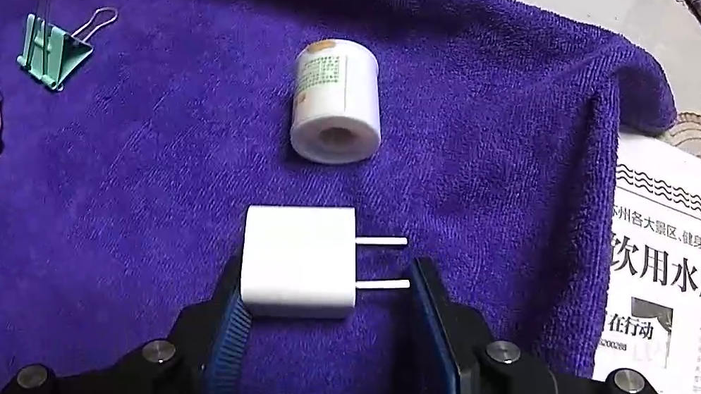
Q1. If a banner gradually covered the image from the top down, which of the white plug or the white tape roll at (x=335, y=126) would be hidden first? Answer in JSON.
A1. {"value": "the white tape roll"}

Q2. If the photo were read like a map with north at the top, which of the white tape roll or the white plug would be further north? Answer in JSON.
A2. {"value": "the white tape roll"}

